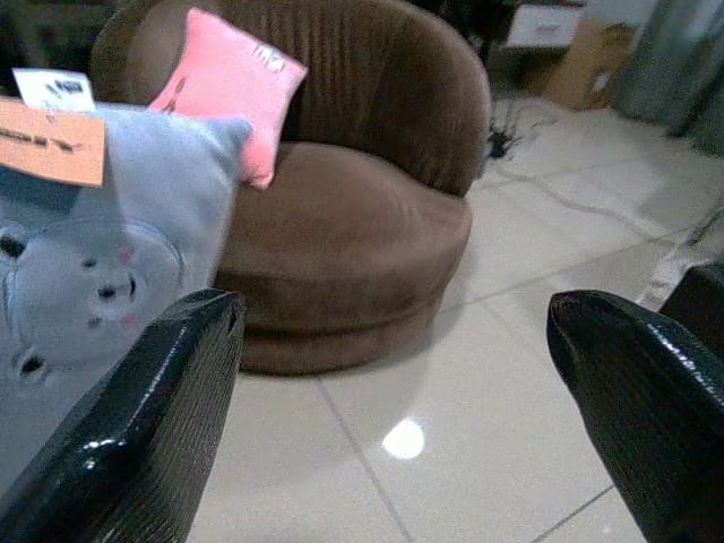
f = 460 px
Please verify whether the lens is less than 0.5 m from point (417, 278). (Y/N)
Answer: N
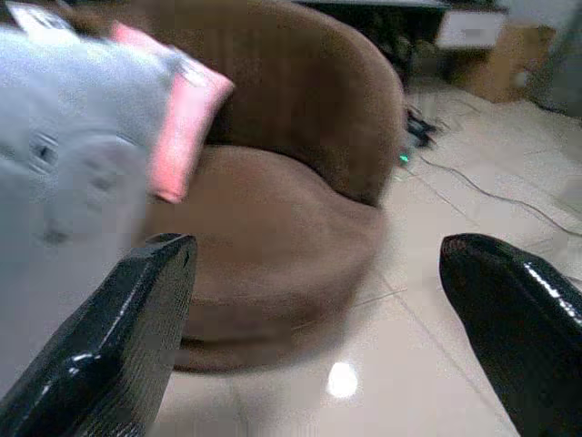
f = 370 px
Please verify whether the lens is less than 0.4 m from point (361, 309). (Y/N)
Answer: N
